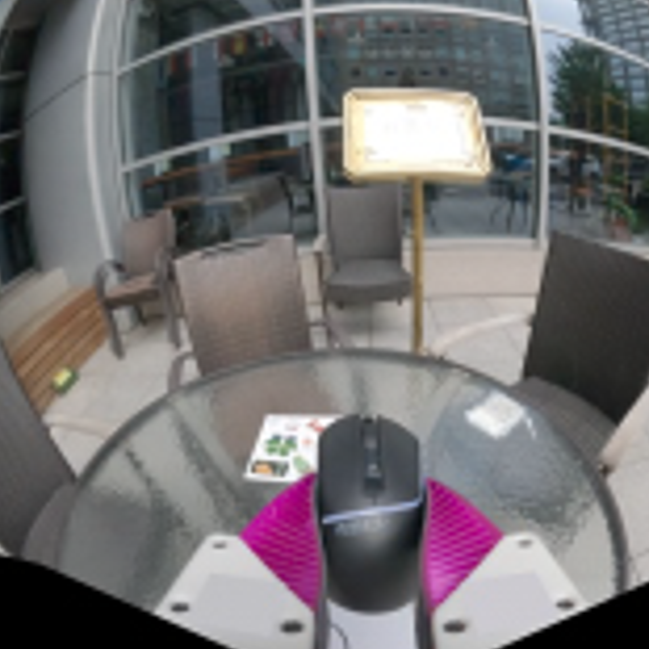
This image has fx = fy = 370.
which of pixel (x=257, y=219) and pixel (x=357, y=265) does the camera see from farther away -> pixel (x=257, y=219)
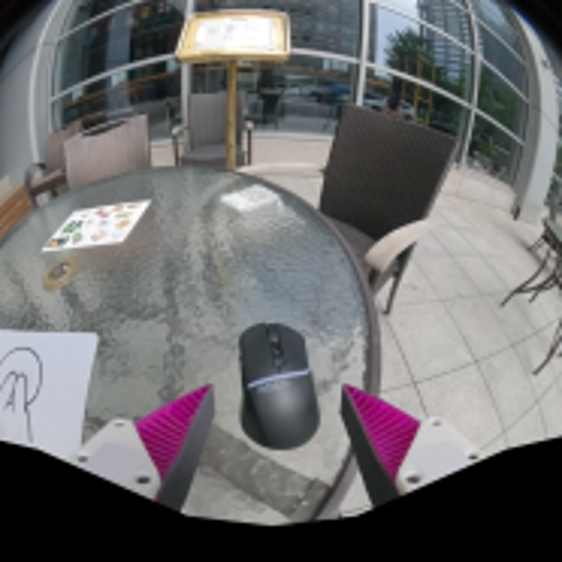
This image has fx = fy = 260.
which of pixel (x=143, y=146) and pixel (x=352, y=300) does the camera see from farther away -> pixel (x=143, y=146)
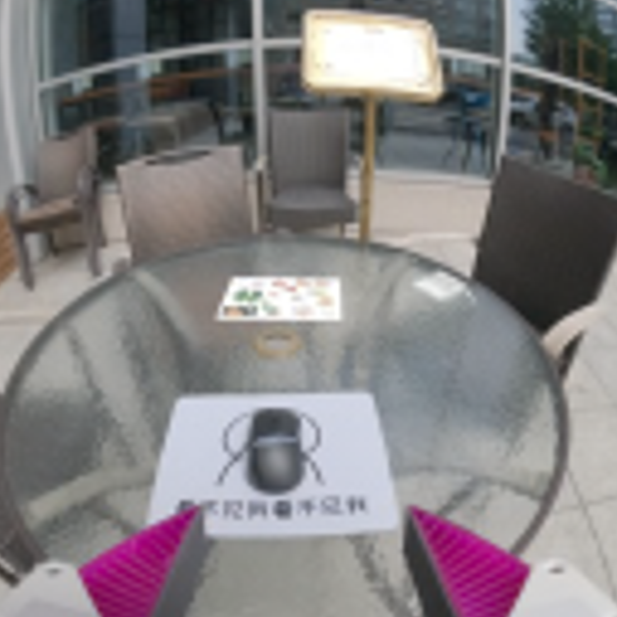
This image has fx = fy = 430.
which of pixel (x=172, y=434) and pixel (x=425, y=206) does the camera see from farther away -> pixel (x=425, y=206)
